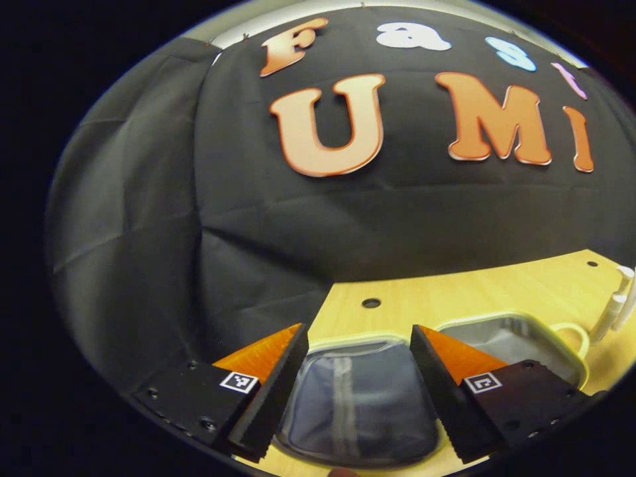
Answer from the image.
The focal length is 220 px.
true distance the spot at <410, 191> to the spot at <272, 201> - 39 centimeters
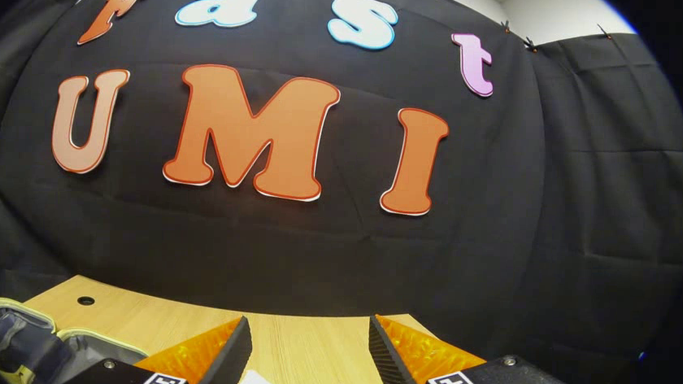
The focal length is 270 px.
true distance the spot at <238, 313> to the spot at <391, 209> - 53 centimeters
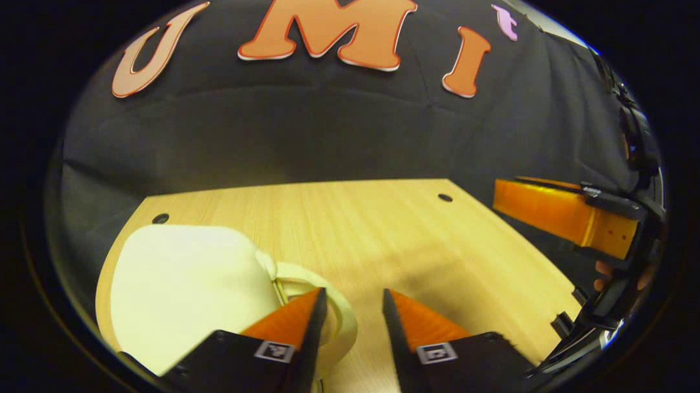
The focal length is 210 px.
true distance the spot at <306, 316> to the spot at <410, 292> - 28 centimeters
